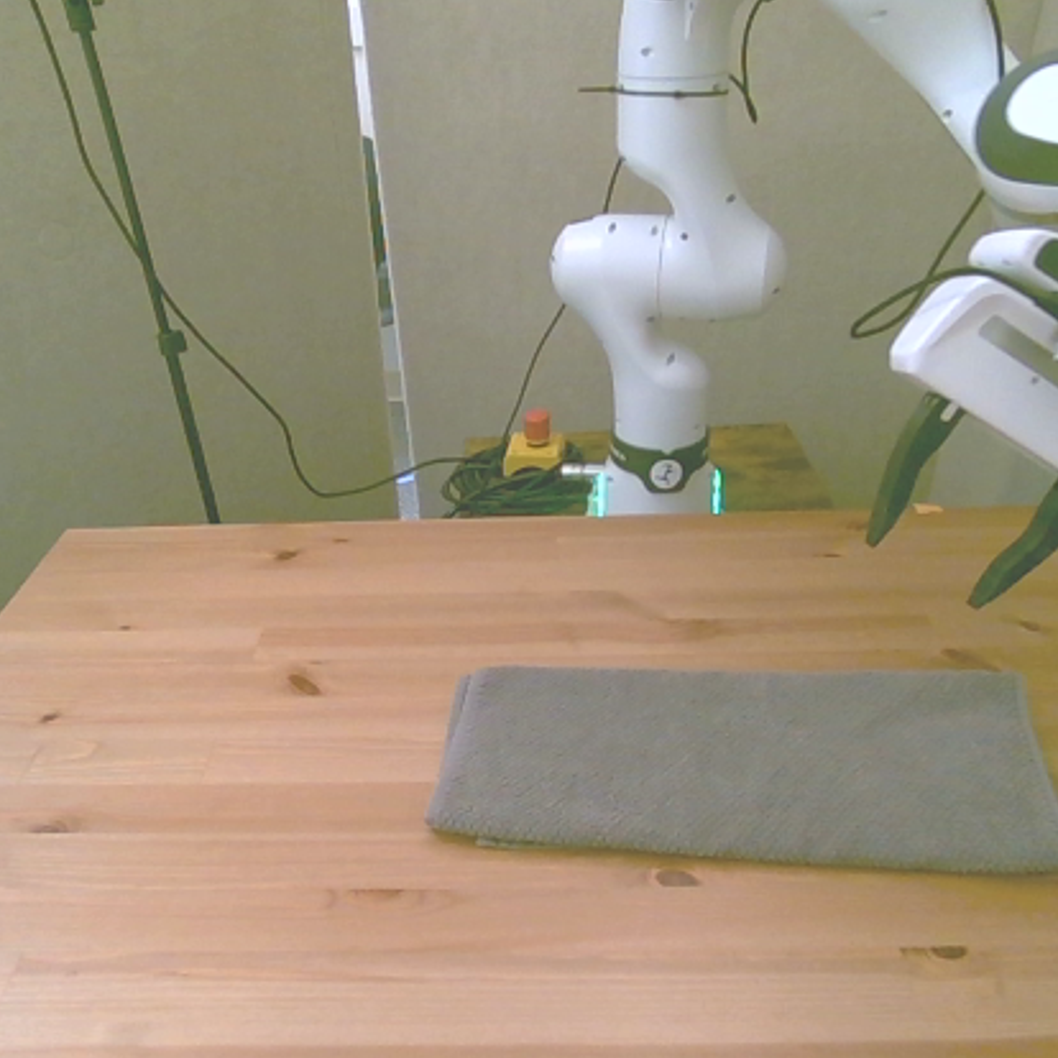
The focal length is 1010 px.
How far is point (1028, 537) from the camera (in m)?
0.653
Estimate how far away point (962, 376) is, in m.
0.612
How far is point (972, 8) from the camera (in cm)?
73.1
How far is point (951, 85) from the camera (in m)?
0.749
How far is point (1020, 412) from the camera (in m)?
0.620
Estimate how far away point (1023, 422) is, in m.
0.622
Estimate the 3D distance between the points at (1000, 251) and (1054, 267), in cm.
3.1
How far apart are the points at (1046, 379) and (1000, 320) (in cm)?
4.7
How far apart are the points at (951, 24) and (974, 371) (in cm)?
30.9
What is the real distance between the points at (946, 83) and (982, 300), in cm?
26.2
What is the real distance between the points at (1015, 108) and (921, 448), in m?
0.211
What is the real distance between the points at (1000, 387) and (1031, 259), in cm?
7.5
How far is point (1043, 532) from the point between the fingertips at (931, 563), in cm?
7.1
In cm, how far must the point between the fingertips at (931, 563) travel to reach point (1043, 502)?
8.0
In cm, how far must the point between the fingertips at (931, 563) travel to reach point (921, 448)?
8.2
